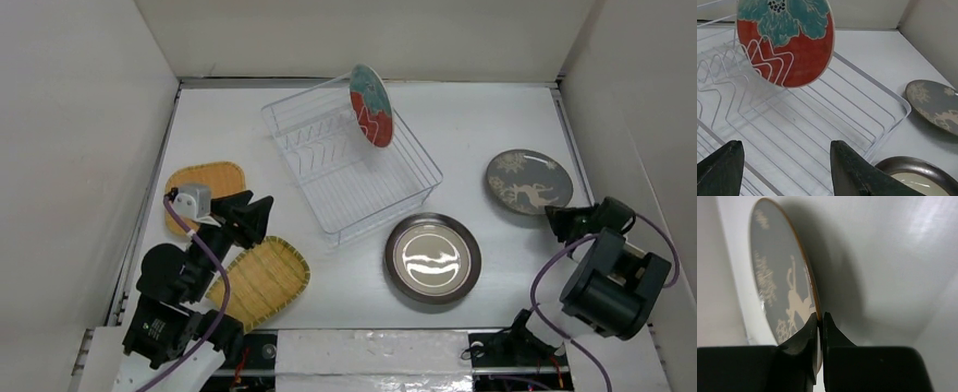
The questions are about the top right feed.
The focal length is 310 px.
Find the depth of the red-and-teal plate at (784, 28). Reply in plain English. Its depth is about 0.551 m.
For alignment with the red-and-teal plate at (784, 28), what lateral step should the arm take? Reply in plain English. Roughly 0.016 m left.
